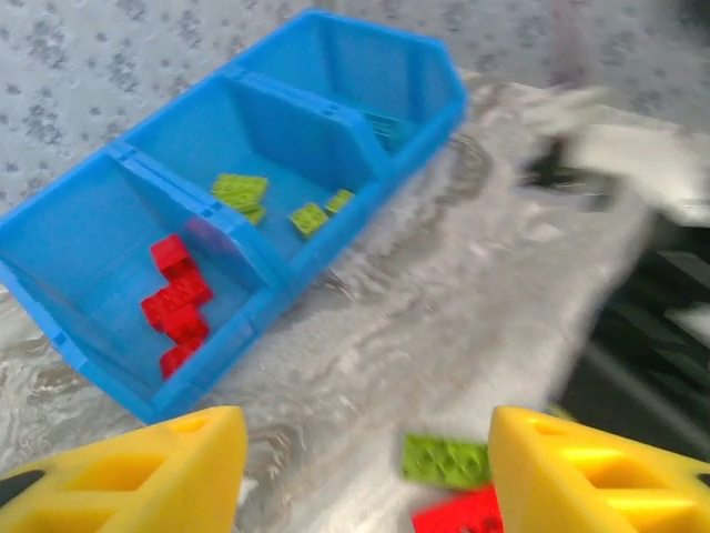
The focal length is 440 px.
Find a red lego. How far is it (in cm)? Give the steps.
Pixel: (171, 255)
Endpoints: (157, 266), (186, 251)
Apparent size = √((186 − 157)² + (266 − 251)²) = 33 px
Physical size ≈ 3.3 cm
Depth = focal length × physical size ÷ apparent size = 440 × 3.3 ÷ 33 = 44.0 cm
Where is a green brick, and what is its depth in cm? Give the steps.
Pixel: (439, 461)
Endpoints: (443, 485), (450, 439)
Apparent size = √((450 − 443)² + (485 − 439)²) = 47 px
Physical size ≈ 3.2 cm
Depth = focal length × physical size ÷ apparent size = 440 × 3.2 ÷ 47 = 30.0 cm
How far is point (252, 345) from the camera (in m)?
0.412
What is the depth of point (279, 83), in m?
0.459
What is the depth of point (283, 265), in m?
0.378
